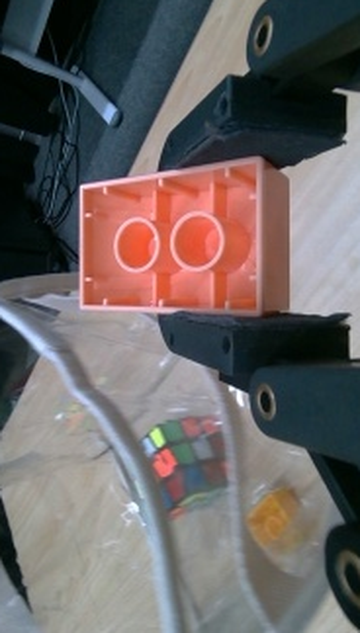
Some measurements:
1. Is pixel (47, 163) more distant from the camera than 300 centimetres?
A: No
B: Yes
A
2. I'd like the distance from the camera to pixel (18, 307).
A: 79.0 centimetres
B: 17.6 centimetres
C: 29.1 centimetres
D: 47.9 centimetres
B
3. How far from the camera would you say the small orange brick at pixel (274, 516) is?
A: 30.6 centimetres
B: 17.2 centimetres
A
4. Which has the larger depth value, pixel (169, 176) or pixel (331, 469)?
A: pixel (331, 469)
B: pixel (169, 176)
B
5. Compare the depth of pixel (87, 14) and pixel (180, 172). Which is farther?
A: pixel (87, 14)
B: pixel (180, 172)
A
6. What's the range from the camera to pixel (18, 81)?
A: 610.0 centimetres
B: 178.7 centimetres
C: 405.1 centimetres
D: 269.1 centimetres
B
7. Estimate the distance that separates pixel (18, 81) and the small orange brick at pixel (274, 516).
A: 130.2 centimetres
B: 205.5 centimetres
B
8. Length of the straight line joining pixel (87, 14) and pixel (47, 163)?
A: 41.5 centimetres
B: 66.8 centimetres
B
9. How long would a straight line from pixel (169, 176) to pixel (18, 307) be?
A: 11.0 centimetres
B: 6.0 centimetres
A
